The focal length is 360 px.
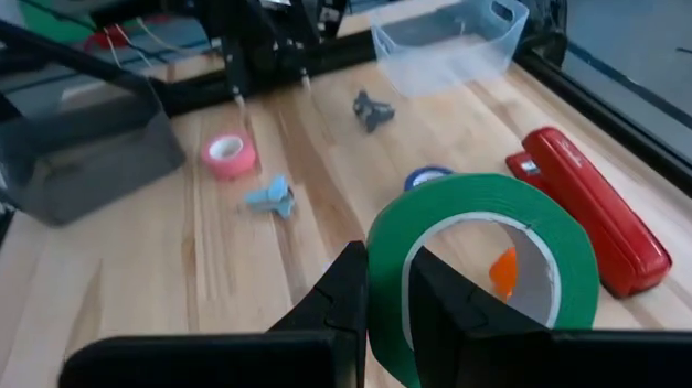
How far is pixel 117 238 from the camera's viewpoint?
16.27 inches

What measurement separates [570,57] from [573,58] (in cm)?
2.0

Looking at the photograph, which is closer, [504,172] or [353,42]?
[504,172]

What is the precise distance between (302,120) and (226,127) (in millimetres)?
114

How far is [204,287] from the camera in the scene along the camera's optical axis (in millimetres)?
358

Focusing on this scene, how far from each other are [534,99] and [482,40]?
0.569 feet

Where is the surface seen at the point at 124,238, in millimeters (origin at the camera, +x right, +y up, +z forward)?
(-256, -52, 412)

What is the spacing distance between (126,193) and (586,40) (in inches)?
105.13

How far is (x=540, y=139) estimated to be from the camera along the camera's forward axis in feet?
1.157

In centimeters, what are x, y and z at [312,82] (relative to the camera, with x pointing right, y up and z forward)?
(-5.3, 18.0, 57.5)

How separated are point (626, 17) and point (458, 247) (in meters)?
2.893

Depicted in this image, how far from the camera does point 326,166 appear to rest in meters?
0.446

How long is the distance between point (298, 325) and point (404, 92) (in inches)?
19.61

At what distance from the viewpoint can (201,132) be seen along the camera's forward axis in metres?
0.525

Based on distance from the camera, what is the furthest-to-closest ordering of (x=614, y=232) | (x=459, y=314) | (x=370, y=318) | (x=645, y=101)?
(x=645, y=101) → (x=614, y=232) → (x=370, y=318) → (x=459, y=314)

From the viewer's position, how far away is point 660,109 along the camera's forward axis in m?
1.708

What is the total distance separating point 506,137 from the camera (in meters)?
0.441

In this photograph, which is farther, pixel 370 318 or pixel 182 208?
pixel 182 208

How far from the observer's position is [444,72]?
504 mm

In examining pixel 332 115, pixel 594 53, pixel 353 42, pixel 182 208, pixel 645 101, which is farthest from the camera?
pixel 594 53

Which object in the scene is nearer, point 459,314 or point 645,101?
point 459,314

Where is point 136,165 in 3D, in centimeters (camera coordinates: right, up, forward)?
(-26.0, 3.5, 44.4)

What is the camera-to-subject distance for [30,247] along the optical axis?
42.1 centimetres
